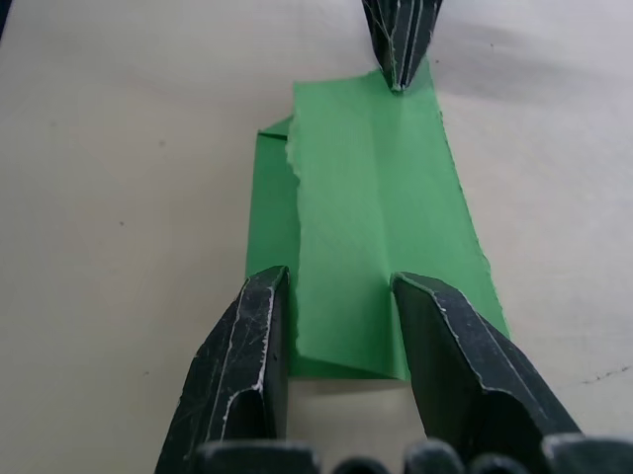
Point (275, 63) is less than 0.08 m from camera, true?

no

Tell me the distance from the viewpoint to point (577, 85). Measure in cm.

Around 19.4 cm.

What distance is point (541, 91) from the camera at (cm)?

About 18.5 cm from the camera.

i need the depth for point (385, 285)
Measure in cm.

Close to 10.2 cm.

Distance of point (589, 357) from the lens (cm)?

Around 12.0 cm.

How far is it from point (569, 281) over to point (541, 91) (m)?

0.102 m

